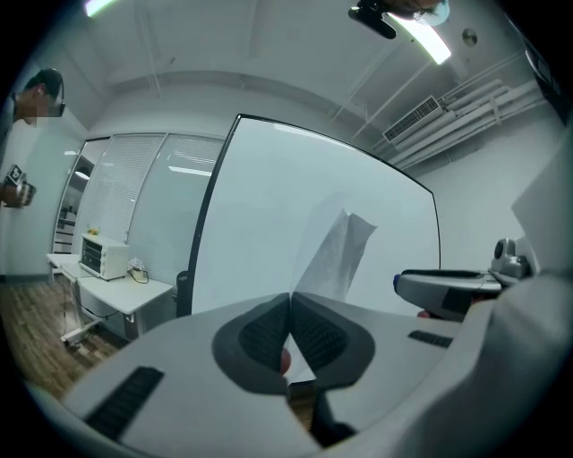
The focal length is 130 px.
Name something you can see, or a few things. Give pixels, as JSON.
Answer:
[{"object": "sheet", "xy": [336, 260]}]

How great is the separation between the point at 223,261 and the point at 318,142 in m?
0.514

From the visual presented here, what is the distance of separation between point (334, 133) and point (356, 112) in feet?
1.846

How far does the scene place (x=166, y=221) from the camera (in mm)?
1067

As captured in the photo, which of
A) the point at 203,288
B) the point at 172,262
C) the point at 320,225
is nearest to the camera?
the point at 203,288

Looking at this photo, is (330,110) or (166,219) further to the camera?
(330,110)

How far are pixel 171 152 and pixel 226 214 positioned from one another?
66.44 inches

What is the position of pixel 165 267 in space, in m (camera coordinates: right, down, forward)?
(-1.187, 0.383, 1.004)

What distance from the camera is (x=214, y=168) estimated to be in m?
0.350

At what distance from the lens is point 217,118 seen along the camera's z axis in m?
1.347

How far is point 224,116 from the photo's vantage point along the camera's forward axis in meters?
1.377

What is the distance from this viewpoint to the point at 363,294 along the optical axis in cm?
38.2

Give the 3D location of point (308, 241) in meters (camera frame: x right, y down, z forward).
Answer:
(0.055, 0.039, 0.373)

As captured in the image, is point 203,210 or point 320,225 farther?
point 320,225

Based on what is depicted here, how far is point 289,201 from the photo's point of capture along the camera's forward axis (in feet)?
1.264

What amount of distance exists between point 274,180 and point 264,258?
0.751 feet

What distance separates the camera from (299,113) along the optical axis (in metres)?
1.713

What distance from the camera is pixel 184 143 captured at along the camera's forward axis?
121.3 centimetres
